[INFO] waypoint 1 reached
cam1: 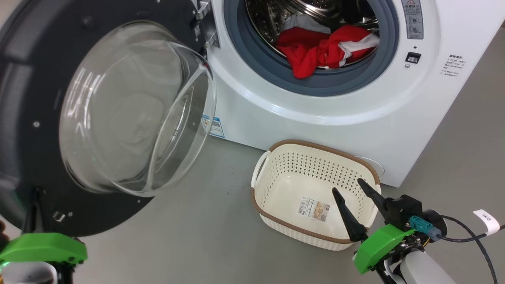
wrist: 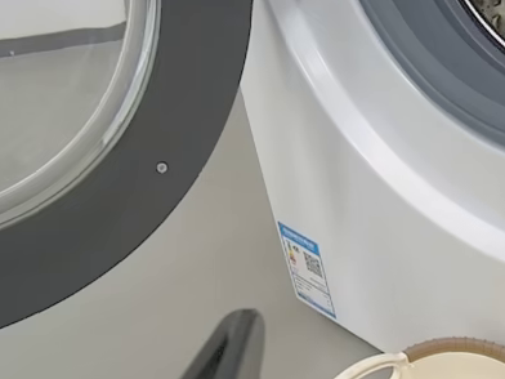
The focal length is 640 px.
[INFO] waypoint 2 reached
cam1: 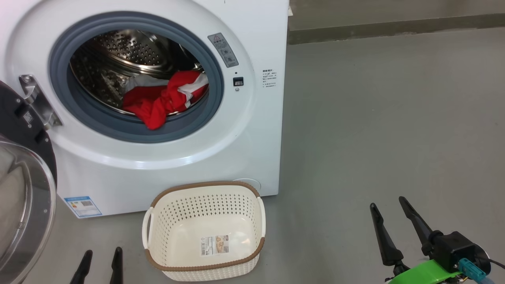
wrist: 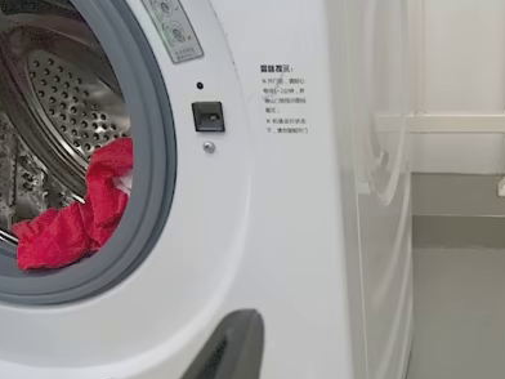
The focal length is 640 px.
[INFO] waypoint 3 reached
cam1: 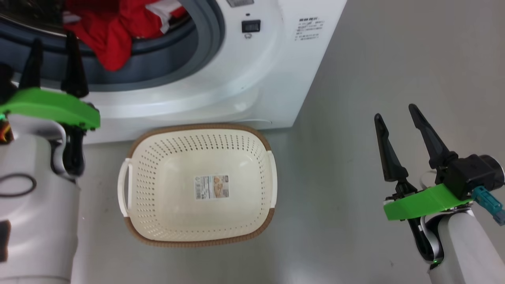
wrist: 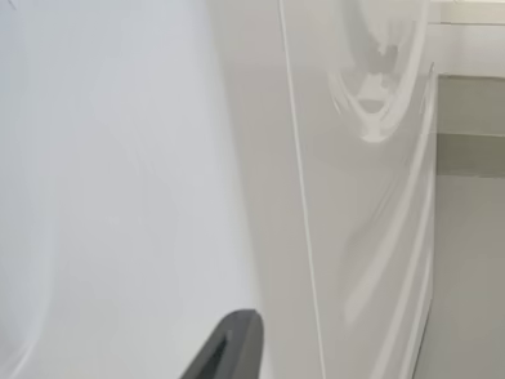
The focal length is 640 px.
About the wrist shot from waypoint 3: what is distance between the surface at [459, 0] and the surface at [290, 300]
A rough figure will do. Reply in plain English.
Straight line: 798 mm.
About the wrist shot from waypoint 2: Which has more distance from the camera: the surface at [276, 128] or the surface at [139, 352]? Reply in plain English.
The surface at [139, 352] is the more distant one.
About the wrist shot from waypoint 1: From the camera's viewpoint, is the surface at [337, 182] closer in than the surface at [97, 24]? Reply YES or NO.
NO
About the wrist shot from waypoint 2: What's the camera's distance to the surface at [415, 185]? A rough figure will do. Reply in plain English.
Around 1280 mm.
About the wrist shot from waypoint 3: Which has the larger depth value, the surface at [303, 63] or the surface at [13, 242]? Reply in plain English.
The surface at [13, 242] is further.
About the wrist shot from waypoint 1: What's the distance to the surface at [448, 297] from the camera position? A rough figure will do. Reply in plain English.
Looks like 479 mm.
